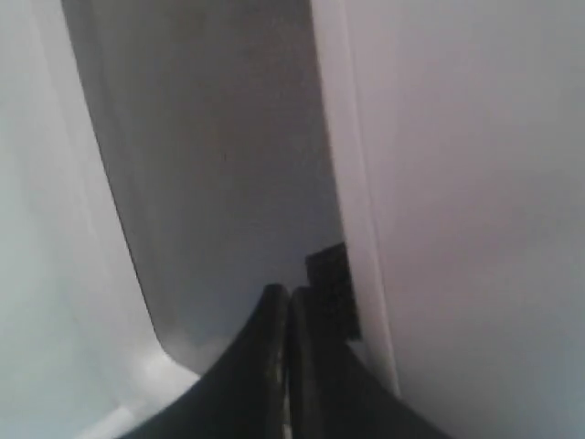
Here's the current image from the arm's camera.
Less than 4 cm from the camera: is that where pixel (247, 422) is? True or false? False
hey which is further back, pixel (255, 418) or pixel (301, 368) Pixel (301, 368)
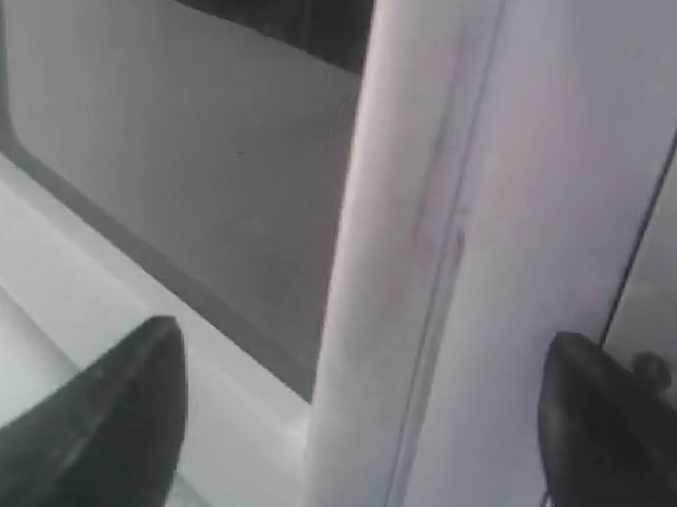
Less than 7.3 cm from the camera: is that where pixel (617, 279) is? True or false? False
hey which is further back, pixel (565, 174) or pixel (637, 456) Pixel (565, 174)
